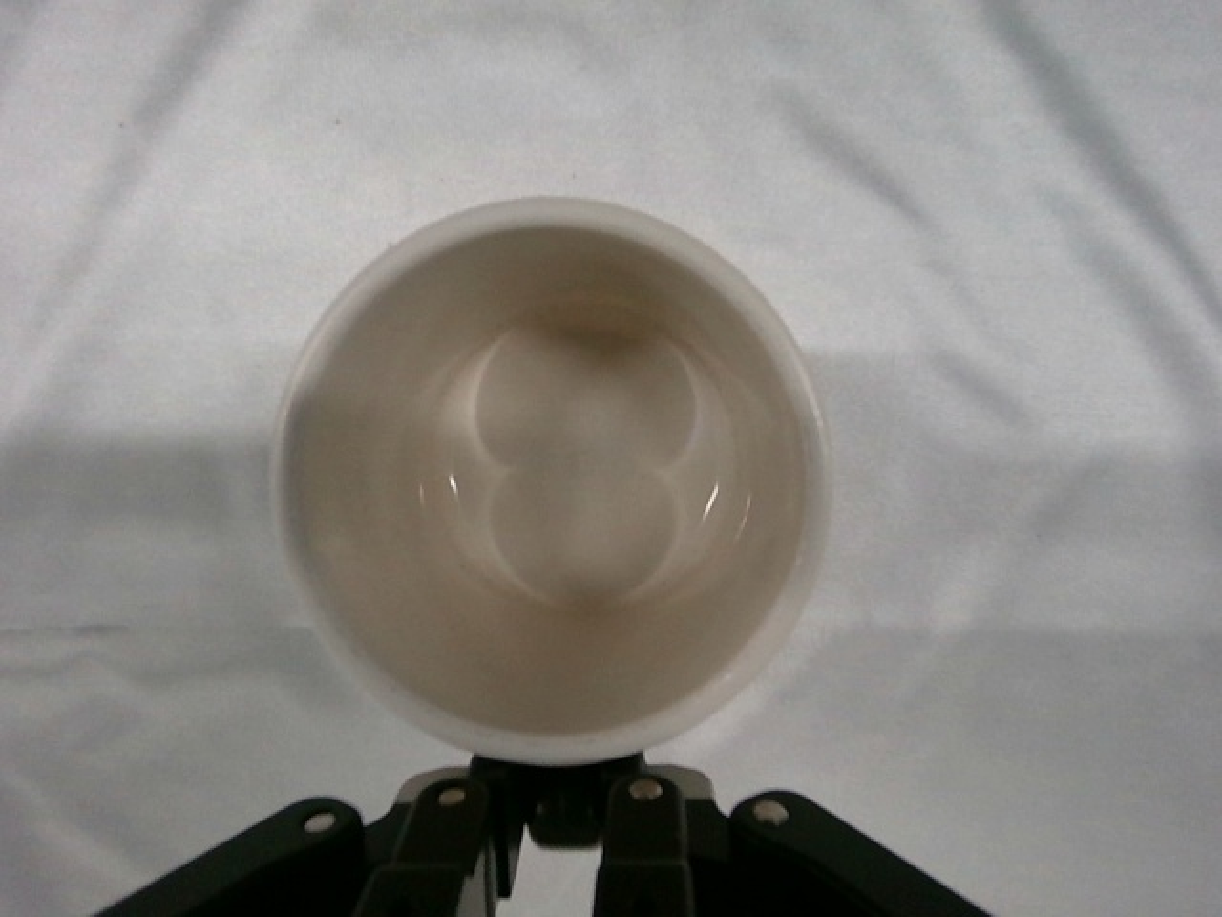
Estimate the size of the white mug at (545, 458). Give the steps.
Actual size ≈ 10.7 cm
Edges: (464, 212), (642, 749)
Apparent size = √((642 − 464)² + (749 − 212)²) = 566 px
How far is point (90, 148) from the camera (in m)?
0.269
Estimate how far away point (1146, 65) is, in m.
0.253
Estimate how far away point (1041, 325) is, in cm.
26.3
